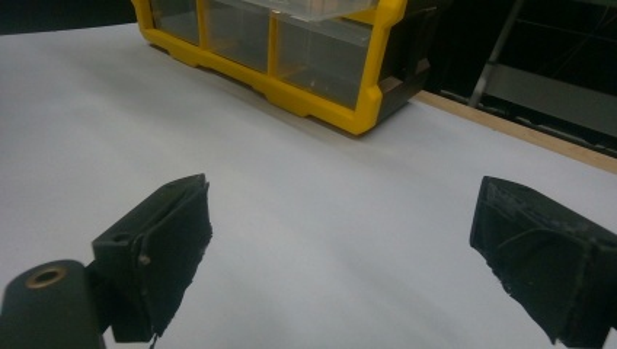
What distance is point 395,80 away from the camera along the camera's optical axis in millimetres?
319

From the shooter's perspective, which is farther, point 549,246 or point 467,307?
point 467,307

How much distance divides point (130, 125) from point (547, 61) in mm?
1660

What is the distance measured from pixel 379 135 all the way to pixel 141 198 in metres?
0.23

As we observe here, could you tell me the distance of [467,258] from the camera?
0.700 ft

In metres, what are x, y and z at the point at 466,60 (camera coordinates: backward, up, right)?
(-1.539, 0.556, 0.775)

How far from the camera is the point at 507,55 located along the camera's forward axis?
1.43 meters

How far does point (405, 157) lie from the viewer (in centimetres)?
30.5

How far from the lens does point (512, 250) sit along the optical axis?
7.1cm

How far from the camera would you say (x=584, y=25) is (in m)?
1.25

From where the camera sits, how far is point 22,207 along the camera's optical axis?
20.9 cm

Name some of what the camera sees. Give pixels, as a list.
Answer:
- wooden strip (511, 127)

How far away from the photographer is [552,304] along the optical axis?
0.06 meters

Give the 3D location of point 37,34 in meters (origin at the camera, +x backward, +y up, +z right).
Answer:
(-0.470, 0.209, -0.404)

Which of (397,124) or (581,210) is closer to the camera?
(581,210)

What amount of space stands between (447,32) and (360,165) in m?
1.57

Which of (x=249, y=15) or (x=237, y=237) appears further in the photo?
(x=249, y=15)

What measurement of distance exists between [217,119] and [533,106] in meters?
1.60
